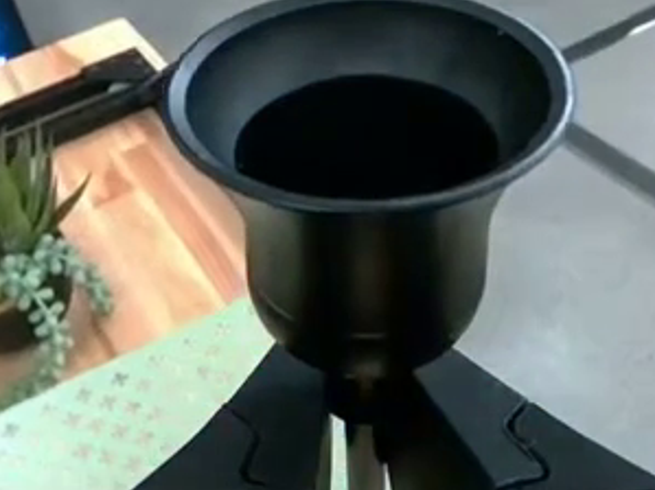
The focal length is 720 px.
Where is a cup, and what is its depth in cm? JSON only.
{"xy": [366, 71], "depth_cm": 9.4}
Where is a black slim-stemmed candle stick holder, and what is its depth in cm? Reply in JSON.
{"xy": [366, 114], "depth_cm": 9.6}
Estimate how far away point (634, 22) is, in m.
2.12
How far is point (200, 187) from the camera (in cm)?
58.8
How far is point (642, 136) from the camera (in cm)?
178.4
